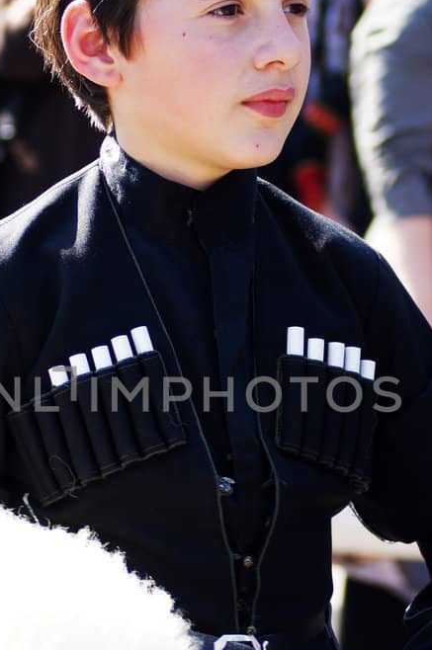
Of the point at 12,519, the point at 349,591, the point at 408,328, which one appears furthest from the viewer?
the point at 349,591

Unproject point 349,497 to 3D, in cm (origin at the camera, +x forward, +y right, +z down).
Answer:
(197, 14, 18)

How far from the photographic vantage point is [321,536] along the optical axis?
6.39 ft

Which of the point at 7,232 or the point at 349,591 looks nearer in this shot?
the point at 7,232

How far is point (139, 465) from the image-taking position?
1.84 meters

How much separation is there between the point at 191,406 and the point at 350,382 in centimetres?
17

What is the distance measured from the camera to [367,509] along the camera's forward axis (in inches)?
81.9

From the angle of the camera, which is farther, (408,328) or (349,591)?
(349,591)

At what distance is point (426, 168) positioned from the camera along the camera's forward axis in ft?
14.5

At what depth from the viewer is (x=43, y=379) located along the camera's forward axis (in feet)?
6.08

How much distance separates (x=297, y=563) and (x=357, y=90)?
2.79 m

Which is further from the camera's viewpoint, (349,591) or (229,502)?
(349,591)

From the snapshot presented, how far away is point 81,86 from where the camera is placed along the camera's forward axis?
209 cm

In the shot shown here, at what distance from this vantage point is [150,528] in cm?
185

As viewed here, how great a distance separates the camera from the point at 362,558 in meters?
4.12

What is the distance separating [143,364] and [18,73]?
103 inches

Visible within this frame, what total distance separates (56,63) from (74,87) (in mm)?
34

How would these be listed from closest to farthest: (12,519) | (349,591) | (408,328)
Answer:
(12,519), (408,328), (349,591)

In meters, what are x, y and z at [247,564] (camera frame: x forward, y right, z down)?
(1.86, 0.03, 0.23)

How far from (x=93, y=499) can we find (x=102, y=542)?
47 mm

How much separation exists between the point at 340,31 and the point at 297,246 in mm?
3666

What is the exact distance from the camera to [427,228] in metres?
4.39

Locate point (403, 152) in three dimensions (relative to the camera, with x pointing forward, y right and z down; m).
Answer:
(4.39, 0.43, -0.39)
